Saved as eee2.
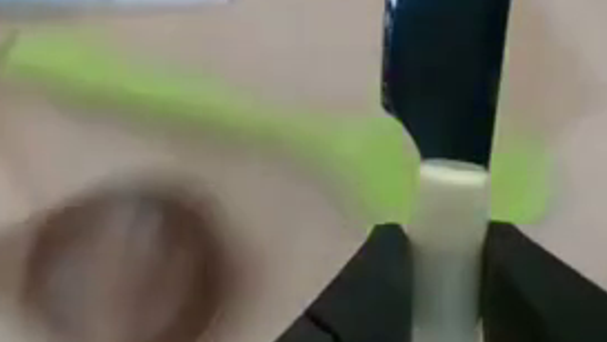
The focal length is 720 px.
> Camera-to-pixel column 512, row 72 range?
9 inches
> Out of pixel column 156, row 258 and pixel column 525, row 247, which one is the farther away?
pixel column 156, row 258
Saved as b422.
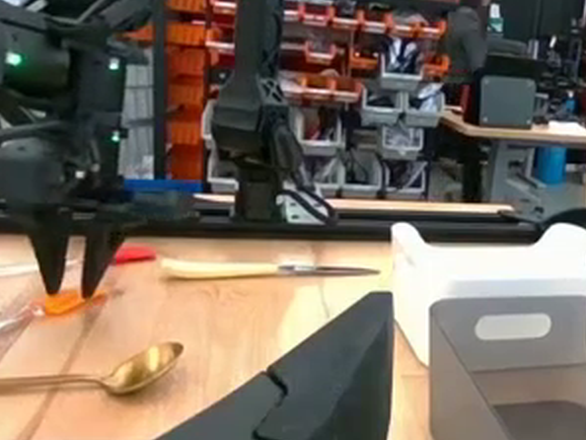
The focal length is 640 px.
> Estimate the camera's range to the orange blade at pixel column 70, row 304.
22 inches
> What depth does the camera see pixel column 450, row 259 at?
22 inches
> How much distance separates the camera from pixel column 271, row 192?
30 inches
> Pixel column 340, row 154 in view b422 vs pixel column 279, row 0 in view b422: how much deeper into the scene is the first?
69 inches
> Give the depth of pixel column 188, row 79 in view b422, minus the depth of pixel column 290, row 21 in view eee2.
98 inches
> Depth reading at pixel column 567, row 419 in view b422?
16 inches
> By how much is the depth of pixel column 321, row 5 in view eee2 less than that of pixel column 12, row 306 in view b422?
12 inches
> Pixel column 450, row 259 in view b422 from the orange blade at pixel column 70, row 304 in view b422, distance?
13 inches
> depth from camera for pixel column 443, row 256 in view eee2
4 inches
